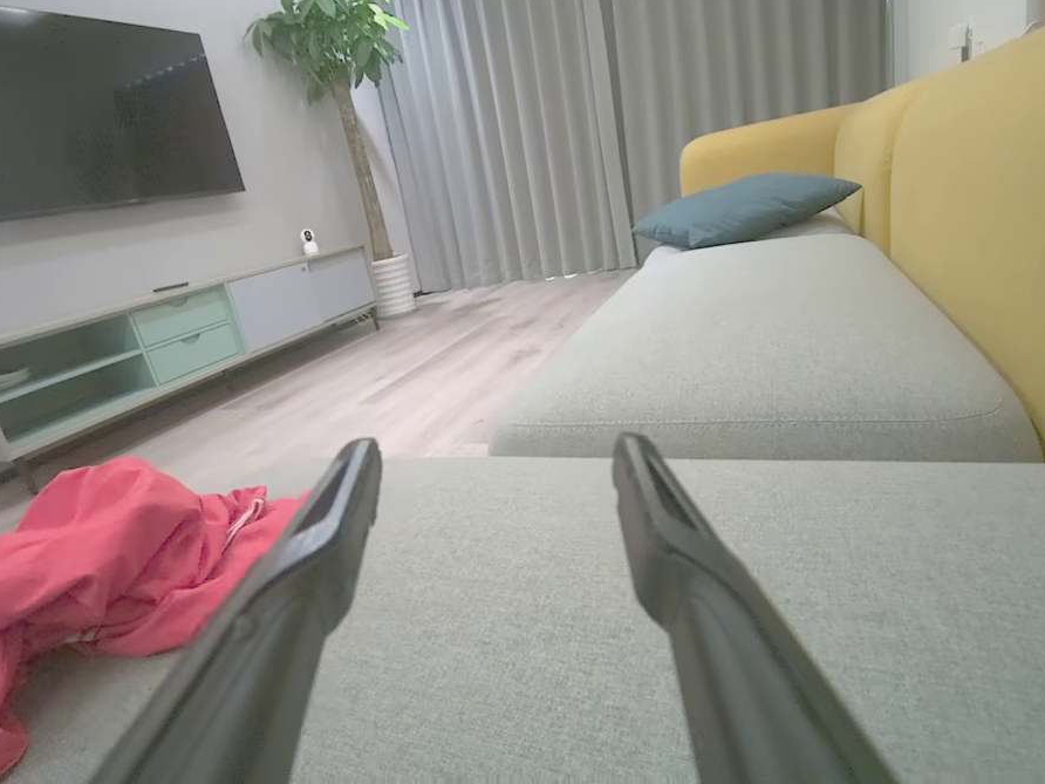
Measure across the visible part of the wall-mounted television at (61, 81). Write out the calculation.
True size ≈ 72.6 cm
Edges: (53, 13), (77, 208)
Size in the image = √((77 - 53)² + (208 - 13)²) = 196 px
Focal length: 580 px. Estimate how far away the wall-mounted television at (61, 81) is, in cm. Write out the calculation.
Depth = focal length × true size / size in the image = 580 × 72.6 / 196 = 214.8 cm
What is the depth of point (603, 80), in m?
3.39
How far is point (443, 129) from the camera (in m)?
3.90
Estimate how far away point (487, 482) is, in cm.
47.7
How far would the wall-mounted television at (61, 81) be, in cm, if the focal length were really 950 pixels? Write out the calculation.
Depth = focal length × true size / size in the image = 950 × 72.6 / 196 = 351.9 cm
